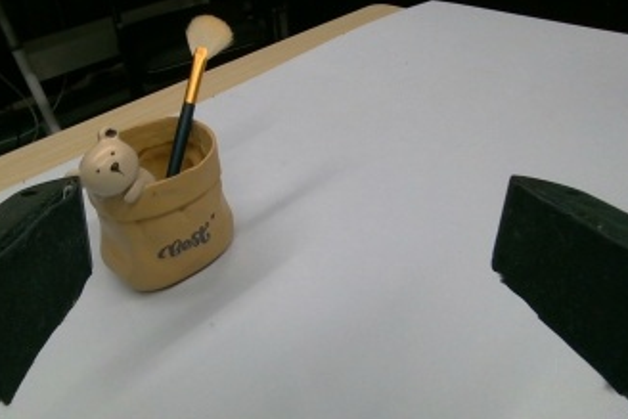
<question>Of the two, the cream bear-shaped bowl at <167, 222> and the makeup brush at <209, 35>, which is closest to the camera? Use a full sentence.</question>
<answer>Looking at the cream bear-shaped bowl at <167, 222> and the makeup brush at <209, 35>, the camera sits closer to the cream bear-shaped bowl.</answer>
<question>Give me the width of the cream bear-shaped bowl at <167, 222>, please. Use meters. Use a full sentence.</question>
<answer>The cream bear-shaped bowl at <167, 222> is approximately 0.067 meters in width.</answer>
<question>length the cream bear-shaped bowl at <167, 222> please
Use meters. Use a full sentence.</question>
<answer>The true length of the cream bear-shaped bowl at <167, 222>, not its pixel size, is 0.098 meters.</answer>
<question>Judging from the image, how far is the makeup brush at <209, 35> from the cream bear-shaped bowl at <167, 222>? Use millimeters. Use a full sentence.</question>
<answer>The vector from the makeup brush at <209, 35> to the cream bear-shaped bowl at <167, 222> has a length of 124 millimeters.</answer>
